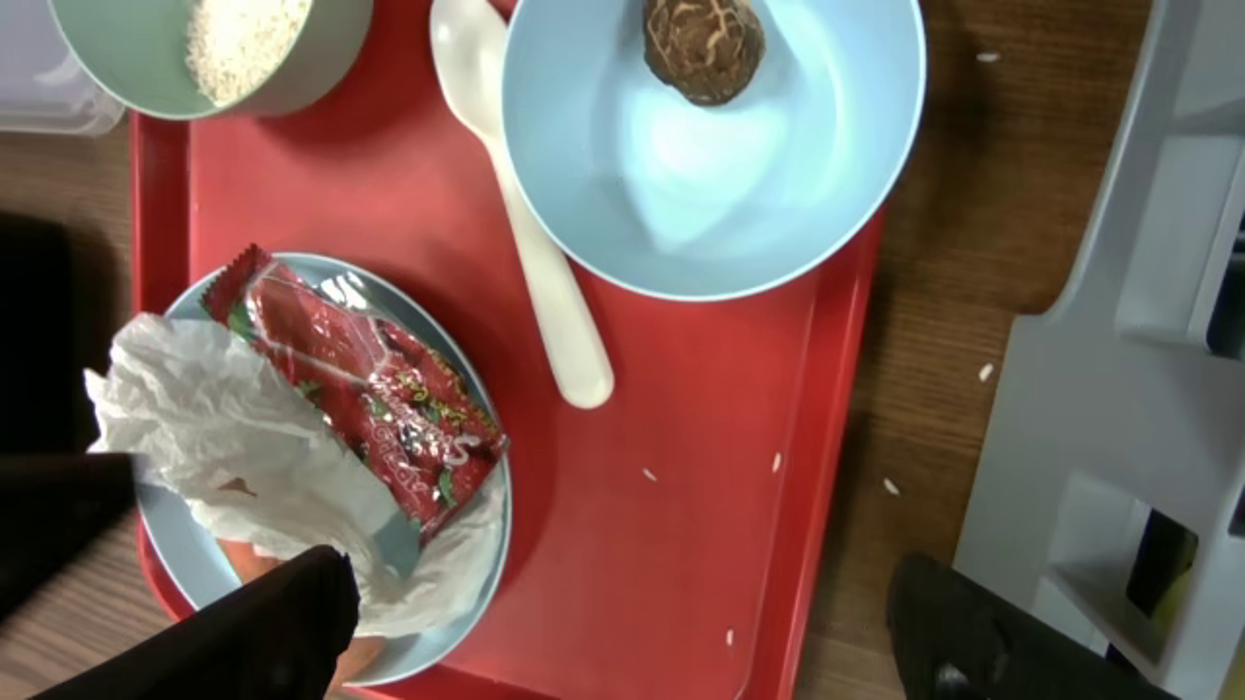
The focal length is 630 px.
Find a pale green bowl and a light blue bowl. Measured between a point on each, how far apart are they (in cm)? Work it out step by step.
Pale green bowl: pixel (123, 32), depth ≈ 23.9 cm
Light blue bowl: pixel (697, 201), depth ≈ 22.4 cm
Offset across the image ≈ 22.7 cm
Depth offset = 23.9 - 22.4 = 1.5 cm
Straight-line distance = √(offset across the image² + depth offset²) = √(22.7² + 1.5²) = 22.7 cm
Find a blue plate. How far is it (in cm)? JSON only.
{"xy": [191, 557], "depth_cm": 28.8}
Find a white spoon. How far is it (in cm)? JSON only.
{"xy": [469, 28], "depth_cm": 22.6}
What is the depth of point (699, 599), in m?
0.246
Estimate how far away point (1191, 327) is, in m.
0.143
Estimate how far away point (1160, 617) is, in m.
0.138
